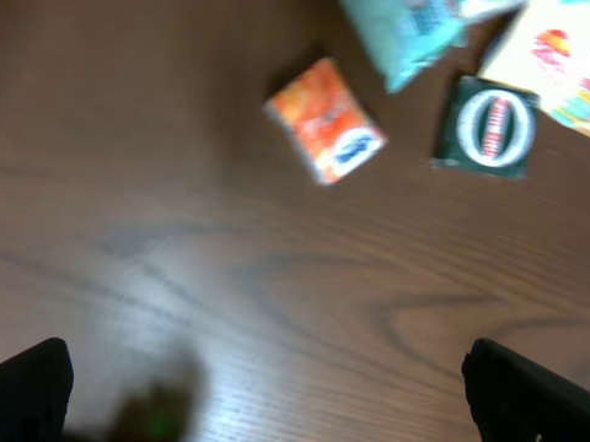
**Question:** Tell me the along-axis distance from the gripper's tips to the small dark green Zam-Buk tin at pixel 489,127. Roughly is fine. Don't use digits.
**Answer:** Twenty-two centimetres

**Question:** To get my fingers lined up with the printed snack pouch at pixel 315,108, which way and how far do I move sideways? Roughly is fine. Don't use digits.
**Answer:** Three centimetres to the right

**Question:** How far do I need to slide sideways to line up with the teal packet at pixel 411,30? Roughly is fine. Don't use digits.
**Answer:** Ten centimetres to the right

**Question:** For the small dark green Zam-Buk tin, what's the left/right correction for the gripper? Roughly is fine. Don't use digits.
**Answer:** Sixteen centimetres to the right

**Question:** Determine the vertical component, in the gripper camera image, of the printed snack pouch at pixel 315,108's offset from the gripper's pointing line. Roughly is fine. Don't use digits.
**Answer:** Two centimetres up

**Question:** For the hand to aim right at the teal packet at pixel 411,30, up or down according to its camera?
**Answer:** Up

